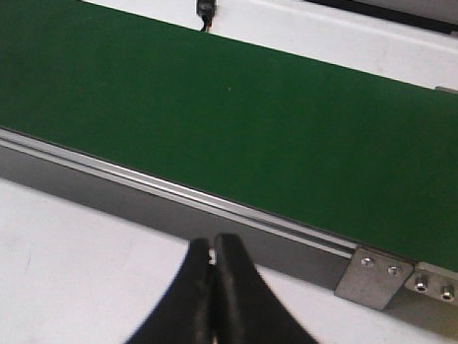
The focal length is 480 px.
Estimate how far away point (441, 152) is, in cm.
32.9
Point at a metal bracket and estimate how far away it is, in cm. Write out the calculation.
Position in the image: (375, 274)
Edge pixels: (348, 266), (396, 290)
Apparent size = sqrt((396 - 348)^2 + (290 - 266)^2) = 54 px
Real size ≈ 3.4 cm
Distance from the camera = focal length * real size / apparent size = 480 * 3.4 / 54 = 30.2 cm
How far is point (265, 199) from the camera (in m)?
0.302
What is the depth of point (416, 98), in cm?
35.9
